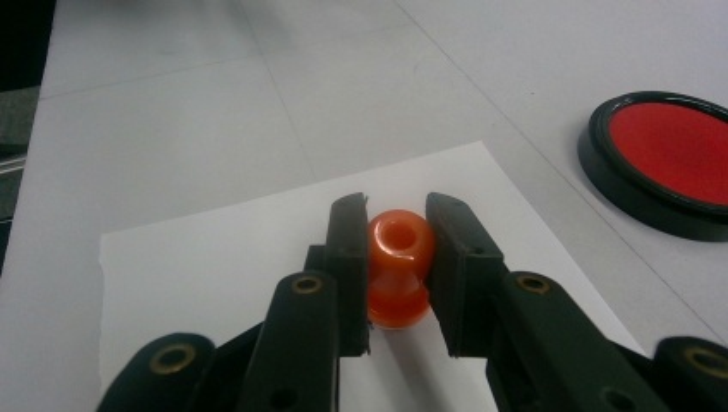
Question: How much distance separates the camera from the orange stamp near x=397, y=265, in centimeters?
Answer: Approximately 8.2 centimeters.

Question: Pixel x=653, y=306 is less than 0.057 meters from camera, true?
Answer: No.

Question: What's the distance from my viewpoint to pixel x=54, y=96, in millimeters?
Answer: Approximately 176 millimeters.

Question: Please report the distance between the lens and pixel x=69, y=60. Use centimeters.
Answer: Approximately 19.4 centimeters.

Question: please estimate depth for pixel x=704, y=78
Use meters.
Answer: Approximately 0.188 meters.

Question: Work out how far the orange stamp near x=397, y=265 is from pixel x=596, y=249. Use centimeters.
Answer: Approximately 8.6 centimeters.

